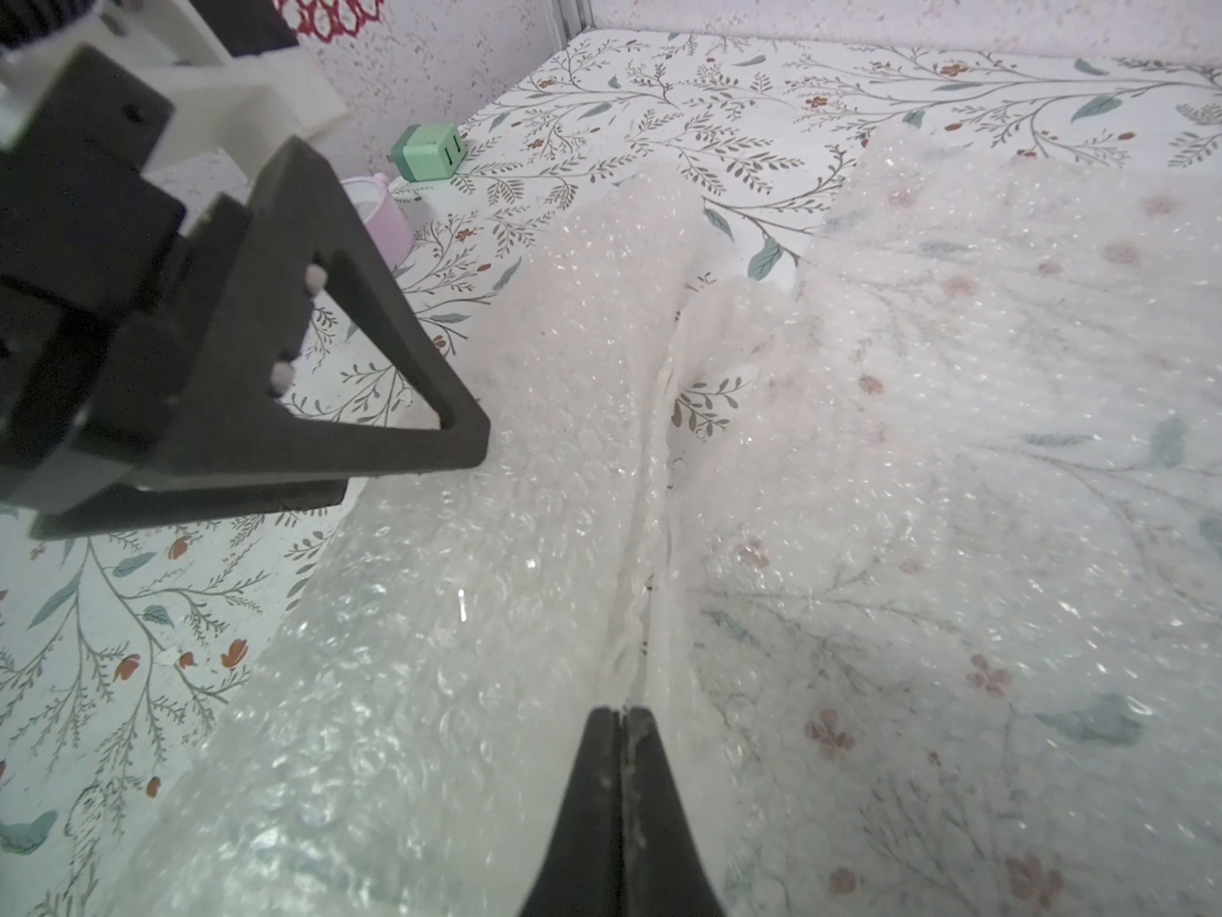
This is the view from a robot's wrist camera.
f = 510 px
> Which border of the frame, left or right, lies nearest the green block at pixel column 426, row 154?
Left
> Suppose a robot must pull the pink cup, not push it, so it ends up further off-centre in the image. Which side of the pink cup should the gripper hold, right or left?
Left
